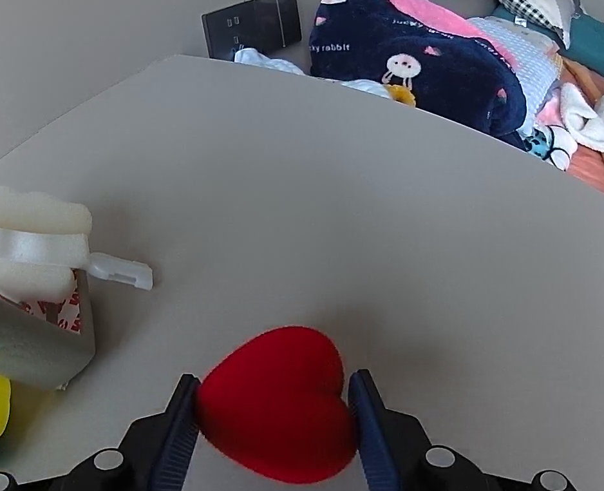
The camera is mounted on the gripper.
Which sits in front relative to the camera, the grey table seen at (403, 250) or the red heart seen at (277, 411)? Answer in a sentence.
Between the grey table seen at (403, 250) and the red heart seen at (277, 411), the one closer to the camera is the red heart.
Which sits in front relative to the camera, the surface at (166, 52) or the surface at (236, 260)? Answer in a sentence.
Between the surface at (166, 52) and the surface at (236, 260), the one closer to the camera is the surface at (236, 260).
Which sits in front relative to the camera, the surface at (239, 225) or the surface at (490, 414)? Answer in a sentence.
Between the surface at (239, 225) and the surface at (490, 414), the one closer to the camera is the surface at (490, 414).
